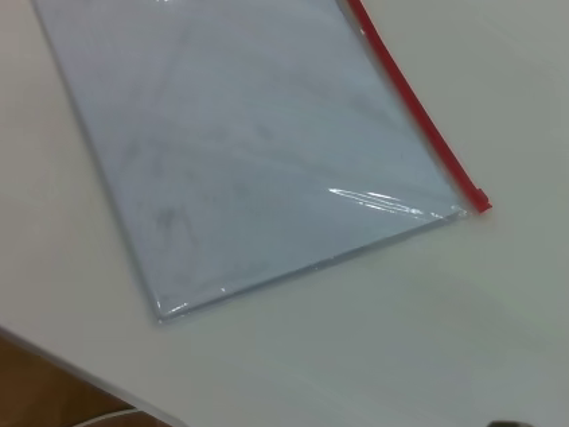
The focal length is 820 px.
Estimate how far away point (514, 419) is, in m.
0.49
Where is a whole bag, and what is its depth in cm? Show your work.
Location: (250, 127)
Edge pixels: (96, 162), (371, 53)
Apparent span = sqrt((371 - 96)^2 + (162 - 53)^2) = 296 px
Physical span ≈ 22.2 cm
Depth = focal length * physical span / apparent span = 820 * 22.2 / 296 = 61.5 cm
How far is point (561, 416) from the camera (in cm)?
49.6
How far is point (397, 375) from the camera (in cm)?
49.8
